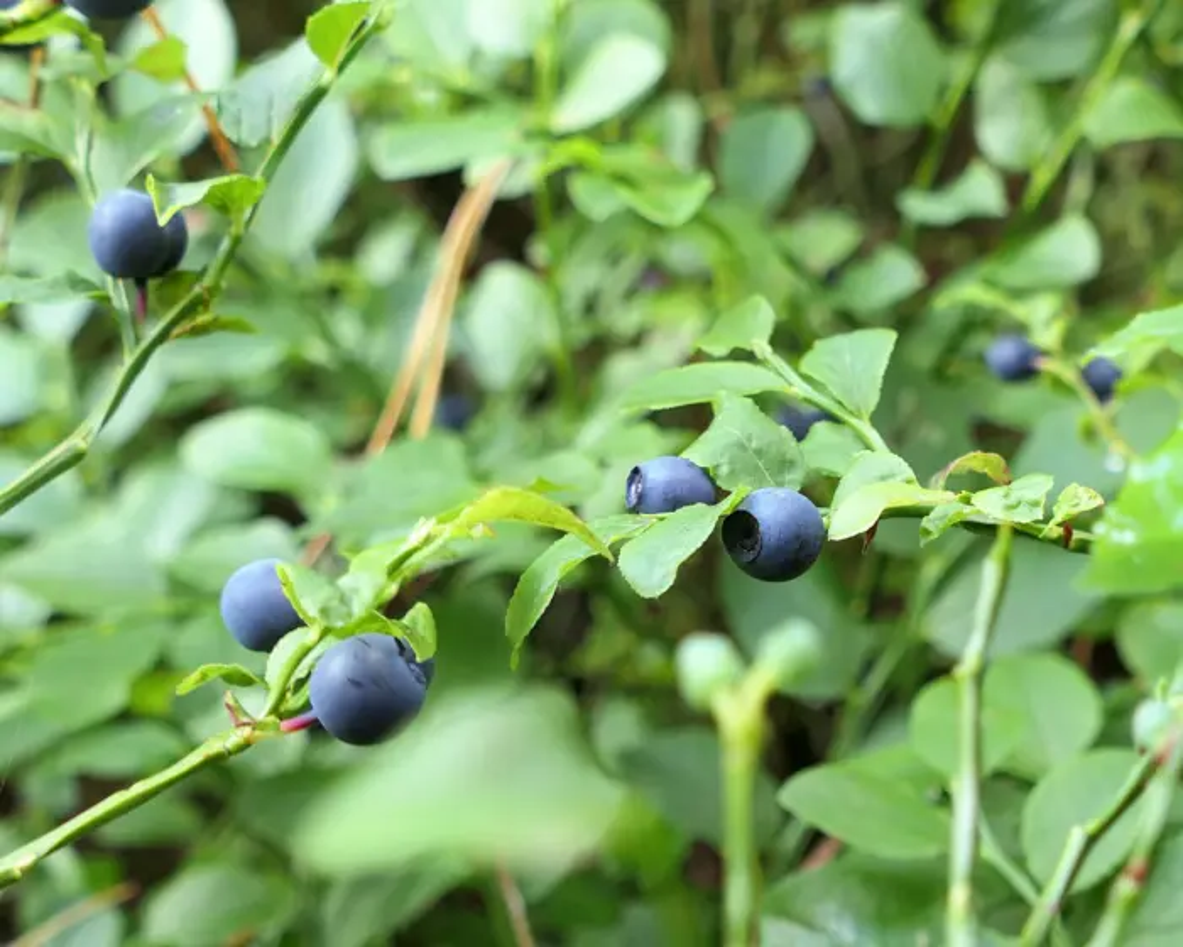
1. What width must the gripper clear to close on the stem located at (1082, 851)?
0.2 cm
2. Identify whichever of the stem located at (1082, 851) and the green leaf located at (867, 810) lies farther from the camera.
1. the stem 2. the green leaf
2
